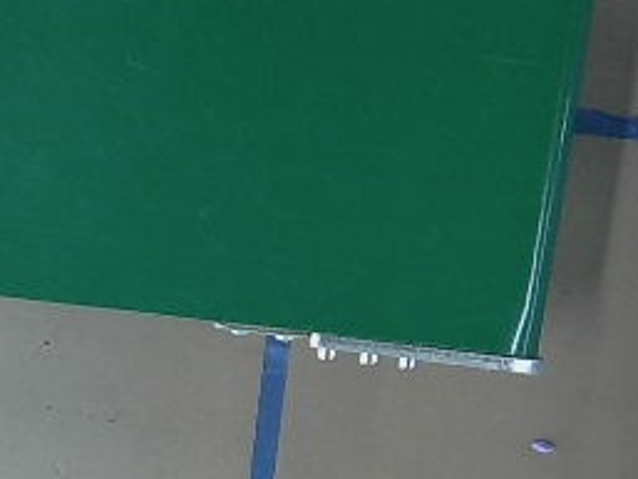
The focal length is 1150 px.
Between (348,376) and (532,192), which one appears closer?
(532,192)

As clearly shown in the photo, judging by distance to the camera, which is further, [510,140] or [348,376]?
[348,376]

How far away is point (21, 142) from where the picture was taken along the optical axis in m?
0.38

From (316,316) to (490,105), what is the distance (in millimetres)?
90

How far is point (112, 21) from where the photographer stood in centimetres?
38.1

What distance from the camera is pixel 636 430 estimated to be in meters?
0.47

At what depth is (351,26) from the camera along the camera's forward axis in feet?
1.26

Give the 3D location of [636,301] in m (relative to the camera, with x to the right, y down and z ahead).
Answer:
(0.128, 0.025, 0.466)

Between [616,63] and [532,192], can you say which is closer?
[532,192]

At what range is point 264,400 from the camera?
462 millimetres

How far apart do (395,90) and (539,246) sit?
0.232ft

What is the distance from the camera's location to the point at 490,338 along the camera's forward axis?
0.39 meters

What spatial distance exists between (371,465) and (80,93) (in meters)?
0.19

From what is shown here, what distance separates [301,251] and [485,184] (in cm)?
6.5

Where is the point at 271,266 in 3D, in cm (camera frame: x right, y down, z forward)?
(-1.6, 0.9, 38.5)

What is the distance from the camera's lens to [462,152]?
38.7 cm

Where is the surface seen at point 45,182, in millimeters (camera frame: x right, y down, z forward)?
(-90, -19, 382)

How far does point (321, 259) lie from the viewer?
1.265ft

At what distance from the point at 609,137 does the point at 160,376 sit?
0.20 meters

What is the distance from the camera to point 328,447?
1.525 ft

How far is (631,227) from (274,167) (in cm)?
16.1
